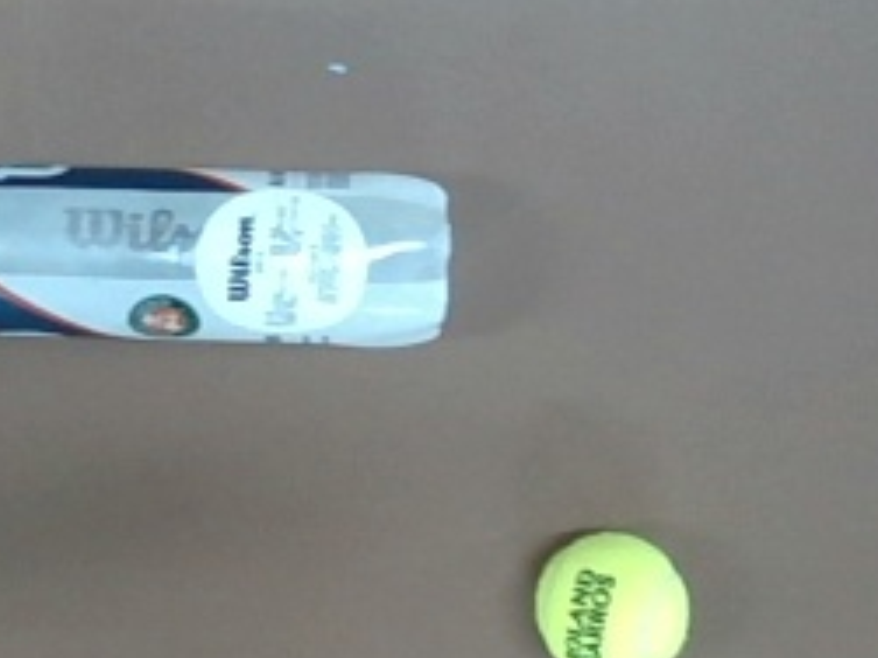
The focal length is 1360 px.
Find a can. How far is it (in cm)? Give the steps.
Location: (47, 246)
Endpoints: (190, 342), (193, 170)
Span in pixels = sqrt((193 - 190)^2 + (342 - 170)^2) = 172 px
Actual span ≈ 7.2 cm
Depth = focal length * actual span / span in pixels = 1360 * 7.2 / 172 = 56.9 cm
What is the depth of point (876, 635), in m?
0.661
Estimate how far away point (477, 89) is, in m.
0.614
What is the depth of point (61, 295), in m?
0.559
